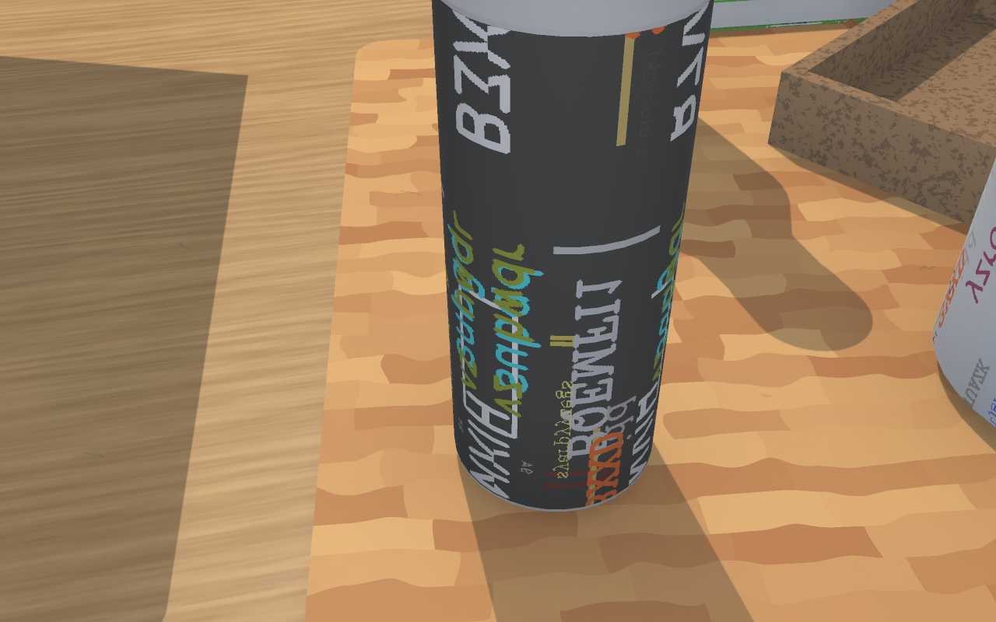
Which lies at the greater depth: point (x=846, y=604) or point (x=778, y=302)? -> Point (x=778, y=302).
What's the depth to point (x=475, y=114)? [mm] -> Around 181 millimeters.
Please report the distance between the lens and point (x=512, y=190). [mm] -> Around 185 millimeters.
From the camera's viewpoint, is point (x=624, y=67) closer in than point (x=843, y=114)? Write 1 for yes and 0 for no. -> 1
